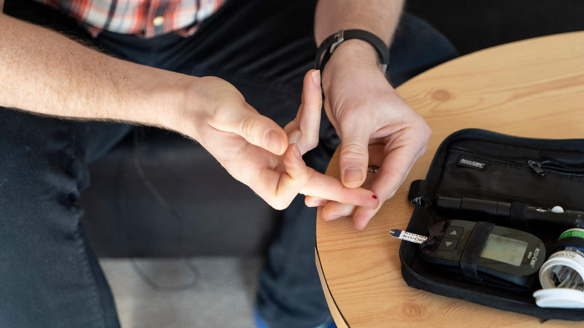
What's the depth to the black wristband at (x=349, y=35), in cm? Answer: 47.9
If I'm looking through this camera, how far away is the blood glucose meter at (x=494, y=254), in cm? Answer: 30.4
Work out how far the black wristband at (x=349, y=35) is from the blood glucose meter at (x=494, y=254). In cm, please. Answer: 27.4
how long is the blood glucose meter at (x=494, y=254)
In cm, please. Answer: 8.3
